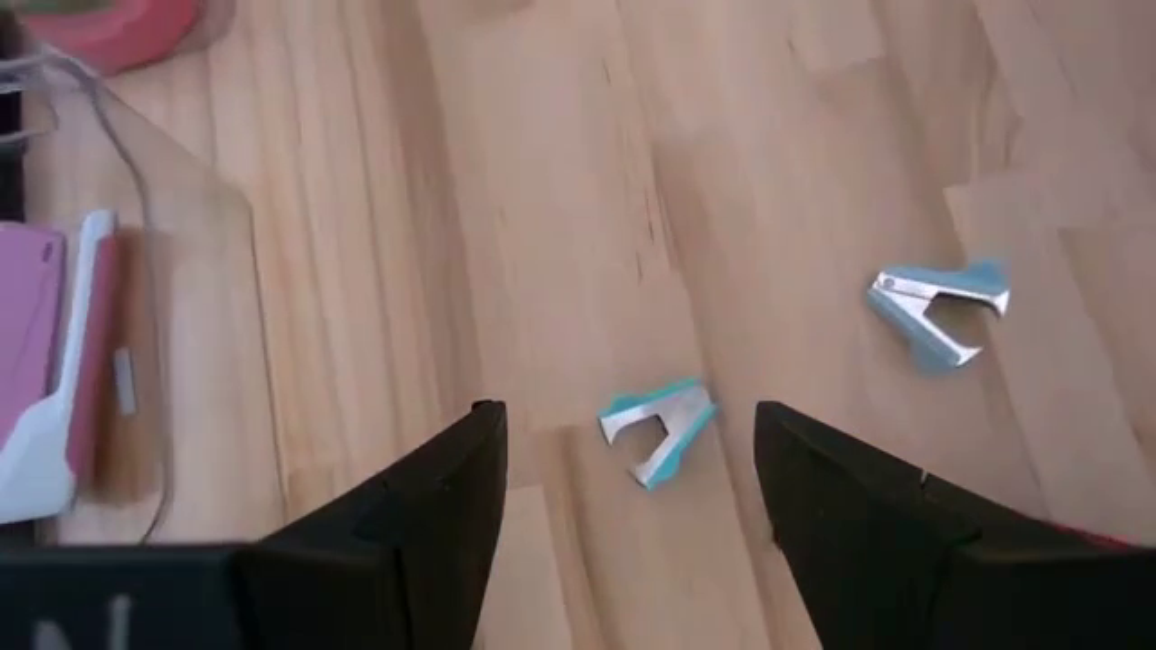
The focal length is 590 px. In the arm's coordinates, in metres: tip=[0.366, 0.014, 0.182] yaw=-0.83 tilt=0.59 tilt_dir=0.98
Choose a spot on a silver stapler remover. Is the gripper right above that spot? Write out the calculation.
Silver stapler remover: pixel (905, 289)
Spot straight below the gripper: (665, 451)
Offset right in the picture: about 0.117 m
Offset up in the picture: about 0.073 m
Picture right, in the arm's axes = (cos(yaw), sin(yaw)) = (cos(-0.83), sin(-0.83)) = (0.675, -0.738)
Picture up, in the arm's axes = (-sin(yaw), cos(yaw)) = (0.738, 0.675)
Move = offset right * picture right + offset up * picture up = 0.117 * (0.675, -0.738) + 0.073 * (0.738, 0.675) = (0.133, -0.037) m
New position = tip + move = (0.366, 0.014) + (0.133, -0.037) = (0.499, -0.023) m
Distance to move = sqrt(0.133^2 + (-0.037)^2) = 0.138 m
Lined up (within 0.02 m)? 0.138 >= 0.02, so no
